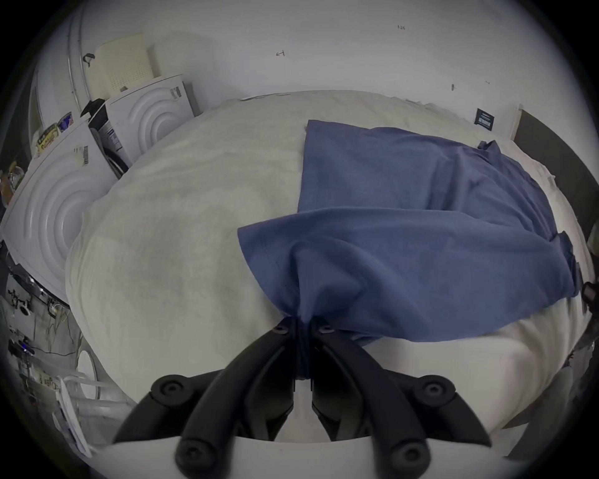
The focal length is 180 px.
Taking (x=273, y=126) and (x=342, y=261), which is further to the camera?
(x=273, y=126)

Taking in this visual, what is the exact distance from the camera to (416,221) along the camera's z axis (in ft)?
0.460

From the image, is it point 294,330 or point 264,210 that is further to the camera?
point 264,210

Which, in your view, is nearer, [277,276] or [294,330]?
[294,330]

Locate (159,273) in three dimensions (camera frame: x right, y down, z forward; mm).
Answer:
(-148, 35, 148)

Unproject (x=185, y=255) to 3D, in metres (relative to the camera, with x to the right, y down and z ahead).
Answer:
(-0.116, 0.016, 0.156)

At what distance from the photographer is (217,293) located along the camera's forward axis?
0.431ft

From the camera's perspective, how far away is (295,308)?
0.383ft

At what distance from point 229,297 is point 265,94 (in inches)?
40.13

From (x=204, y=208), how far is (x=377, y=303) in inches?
7.98

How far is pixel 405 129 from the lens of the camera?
0.301m

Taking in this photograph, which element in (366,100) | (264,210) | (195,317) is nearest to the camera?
(195,317)

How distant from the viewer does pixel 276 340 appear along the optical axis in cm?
7.8

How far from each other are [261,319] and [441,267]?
15.5 cm

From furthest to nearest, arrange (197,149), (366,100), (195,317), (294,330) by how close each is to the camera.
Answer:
(366,100), (197,149), (195,317), (294,330)

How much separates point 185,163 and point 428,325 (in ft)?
1.396

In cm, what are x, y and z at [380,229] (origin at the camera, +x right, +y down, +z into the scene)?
(6.9, -1.0, 14.3)

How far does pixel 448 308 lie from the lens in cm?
10.6

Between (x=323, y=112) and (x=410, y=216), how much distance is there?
385 millimetres

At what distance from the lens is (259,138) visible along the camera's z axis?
0.957ft

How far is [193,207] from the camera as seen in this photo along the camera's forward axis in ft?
0.643

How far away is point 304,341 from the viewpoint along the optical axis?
0.089 m

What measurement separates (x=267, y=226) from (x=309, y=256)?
4.3 centimetres
